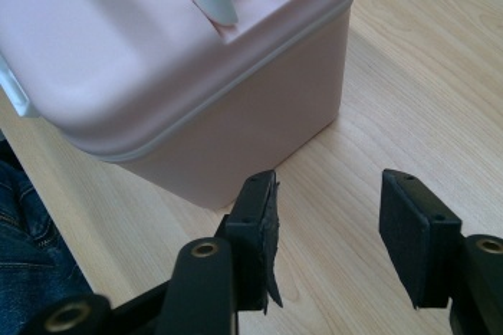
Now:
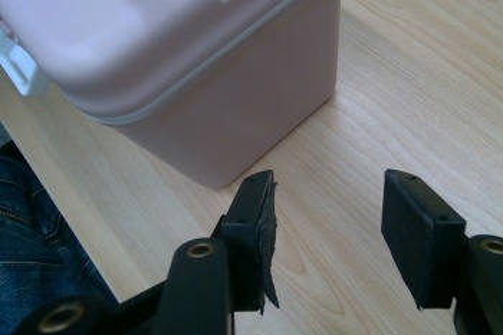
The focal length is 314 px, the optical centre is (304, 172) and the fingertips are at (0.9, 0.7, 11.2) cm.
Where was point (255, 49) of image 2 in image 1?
[258, 84]
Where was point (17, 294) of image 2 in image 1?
[6, 295]
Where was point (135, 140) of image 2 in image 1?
[136, 172]
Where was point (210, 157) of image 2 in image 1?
[209, 183]
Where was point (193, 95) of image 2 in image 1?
[194, 131]
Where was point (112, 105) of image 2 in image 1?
[113, 144]
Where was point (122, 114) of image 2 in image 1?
[124, 152]
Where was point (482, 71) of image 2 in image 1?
[488, 101]
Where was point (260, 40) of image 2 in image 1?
[264, 76]
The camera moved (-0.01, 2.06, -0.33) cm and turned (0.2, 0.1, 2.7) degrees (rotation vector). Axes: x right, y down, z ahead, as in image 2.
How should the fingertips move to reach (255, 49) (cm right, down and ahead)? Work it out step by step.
Same point in image 1: (258, 84)
Lens distortion: small
Corrected for the turn = (258, 84) rotated by (-0.2, -0.1, -2.7) degrees = (253, 87)
Parallax in y = 87 - 49 = 38 px
Pixels from centre = 87 - 172 = -85 px
Depth = (focal length * move down - pixels from centre * move ahead) / parallax = (314 * 2.06 - (-85) * (-0.33)) / 38 = (646.84 - 28.05) / 38 = 618.79 / 38 = 16.3 cm
Right of the camera = (x - centre x) * depth / focal length = (255 - 304) * 16.3 / 314 = -2.5 cm
Down from the camera = (y - centre y) * depth / focal length = (49 - 172) * 16.3 / 314 = -6.4 cm
Offset = (right, down, depth) - fingertips = (-2.5, -6.4, 16.3) - (0.9, 0.7, 11.2) = (-3.4, -7.1, 5.1) cm
Would closing now pinch that exact spot? no
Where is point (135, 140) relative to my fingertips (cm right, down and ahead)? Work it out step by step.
Same point in image 1: (136, 172)
Lens distortion: small
Corrected for the turn = (136, 172) rotated by (-0.2, -0.1, -2.7) degrees = (135, 181)
Parallax in y = 181 - 140 = 41 px
Pixels from centre = 181 - 172 = 9 px
Depth = (focal length * move down - pixels from centre * move ahead) / parallax = (314 * 2.06 - 9 * (-0.33)) / 41 = (646.84 - (-2.97)) / 41 = 649.81 / 41 = 15.8 cm
Right of the camera = (x - centre x) * depth / focal length = (135 - 304) * 15.8 / 314 = -8.5 cm
Down from the camera = (y - centre y) * depth / focal length = (140 - 172) * 15.8 / 314 = -1.6 cm
Offset = (right, down, depth) - fingertips = (-8.5, -1.6, 15.8) - (0.9, 0.7, 11.2) = (-9.4, -2.3, 4.6) cm
Would closing now pinch that exact spot? no
